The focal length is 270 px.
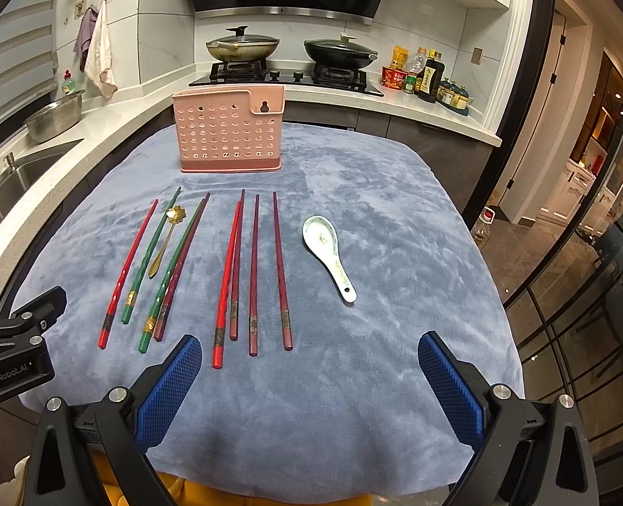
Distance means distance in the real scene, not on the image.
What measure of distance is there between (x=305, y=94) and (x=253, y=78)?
0.958ft

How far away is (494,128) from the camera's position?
89.8 centimetres

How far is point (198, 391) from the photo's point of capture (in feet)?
0.629

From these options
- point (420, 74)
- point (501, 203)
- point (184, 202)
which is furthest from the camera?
point (501, 203)

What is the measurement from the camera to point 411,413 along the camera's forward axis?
0.191m

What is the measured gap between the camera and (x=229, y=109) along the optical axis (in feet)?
1.187

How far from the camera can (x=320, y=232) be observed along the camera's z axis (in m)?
0.324

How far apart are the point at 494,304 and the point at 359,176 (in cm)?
30.2

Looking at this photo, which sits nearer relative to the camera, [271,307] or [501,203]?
[271,307]

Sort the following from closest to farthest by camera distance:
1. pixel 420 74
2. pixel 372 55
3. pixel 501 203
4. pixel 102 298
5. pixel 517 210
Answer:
pixel 102 298 < pixel 372 55 < pixel 420 74 < pixel 517 210 < pixel 501 203

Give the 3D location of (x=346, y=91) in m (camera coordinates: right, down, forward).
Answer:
(0.129, -0.602, 0.859)

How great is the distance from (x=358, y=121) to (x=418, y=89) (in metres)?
0.543

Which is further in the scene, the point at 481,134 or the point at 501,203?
the point at 501,203

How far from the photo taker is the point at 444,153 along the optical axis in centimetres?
95.5

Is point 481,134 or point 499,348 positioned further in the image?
point 481,134

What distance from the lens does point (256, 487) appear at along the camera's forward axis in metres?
0.140

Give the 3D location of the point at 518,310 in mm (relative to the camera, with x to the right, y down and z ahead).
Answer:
(1258, 336, 1236)

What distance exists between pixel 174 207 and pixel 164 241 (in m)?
0.058

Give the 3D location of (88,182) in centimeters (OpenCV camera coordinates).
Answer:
(-50.2, -16.4, 43.1)

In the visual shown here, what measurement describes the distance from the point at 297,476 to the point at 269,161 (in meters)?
0.441

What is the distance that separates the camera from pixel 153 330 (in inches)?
8.89

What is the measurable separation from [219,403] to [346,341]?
5.02 inches

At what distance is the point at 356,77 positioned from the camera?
3.222 ft
